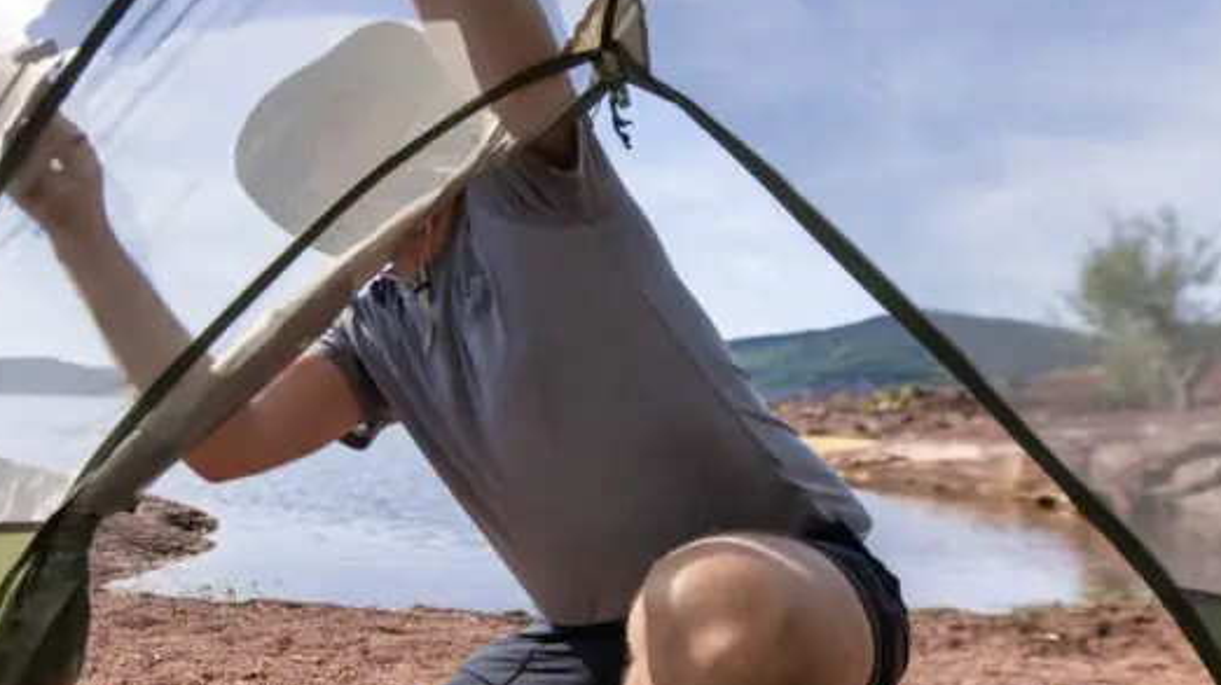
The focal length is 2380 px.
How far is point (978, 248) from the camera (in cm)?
212.9
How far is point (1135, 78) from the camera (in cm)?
196.6
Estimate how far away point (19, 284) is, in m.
1.955
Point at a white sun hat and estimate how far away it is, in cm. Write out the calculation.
Position in the image: (361, 132)
Endpoints: (253, 199), (466, 61)
Span in the image = √((466 − 253)² + (199 − 61)²) = 254 px
Real span ≈ 24.1 cm
Depth = focal length × real span / span in the image = 2380 × 24.1 / 254 = 225.8 cm
